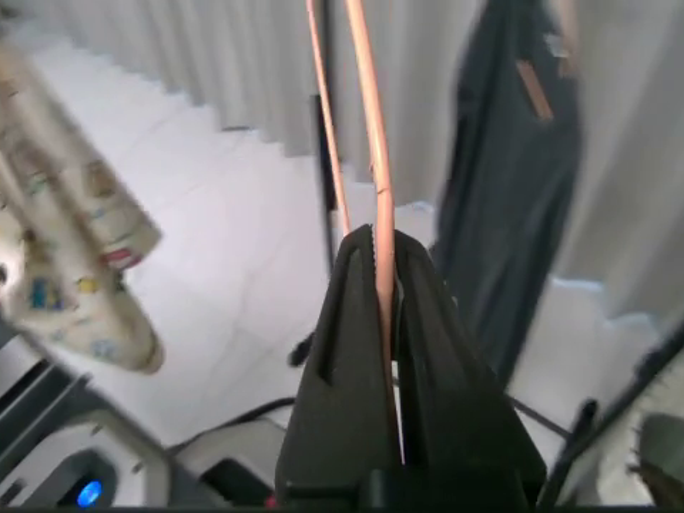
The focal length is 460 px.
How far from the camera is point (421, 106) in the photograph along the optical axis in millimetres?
1474

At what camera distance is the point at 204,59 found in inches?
75.85

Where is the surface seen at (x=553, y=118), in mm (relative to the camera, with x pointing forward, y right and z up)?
(507, 233, 152)

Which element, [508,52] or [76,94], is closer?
[508,52]

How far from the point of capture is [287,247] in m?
1.622

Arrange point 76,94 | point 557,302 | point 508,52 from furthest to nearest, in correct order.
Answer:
1. point 76,94
2. point 557,302
3. point 508,52

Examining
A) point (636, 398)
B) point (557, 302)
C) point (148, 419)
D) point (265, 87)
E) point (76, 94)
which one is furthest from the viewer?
point (76, 94)

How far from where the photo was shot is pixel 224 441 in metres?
0.927

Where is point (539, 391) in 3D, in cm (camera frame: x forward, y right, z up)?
(124.7, 53.6, -36.7)

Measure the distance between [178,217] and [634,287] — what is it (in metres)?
1.537

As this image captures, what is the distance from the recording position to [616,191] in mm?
1217

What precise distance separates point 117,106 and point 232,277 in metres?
1.336

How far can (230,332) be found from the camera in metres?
1.396

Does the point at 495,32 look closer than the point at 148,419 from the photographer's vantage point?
Yes

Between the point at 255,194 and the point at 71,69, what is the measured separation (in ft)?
5.318

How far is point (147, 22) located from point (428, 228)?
1.644m

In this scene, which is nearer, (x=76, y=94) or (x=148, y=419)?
(x=148, y=419)

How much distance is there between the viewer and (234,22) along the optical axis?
5.605ft

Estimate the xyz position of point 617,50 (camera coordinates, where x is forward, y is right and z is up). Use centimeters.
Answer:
(101.9, 61.5, 46.0)

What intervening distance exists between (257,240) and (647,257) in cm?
120.6

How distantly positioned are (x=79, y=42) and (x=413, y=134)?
235.4 centimetres

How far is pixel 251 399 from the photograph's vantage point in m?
1.255

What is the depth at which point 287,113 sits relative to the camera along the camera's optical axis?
1.855 metres
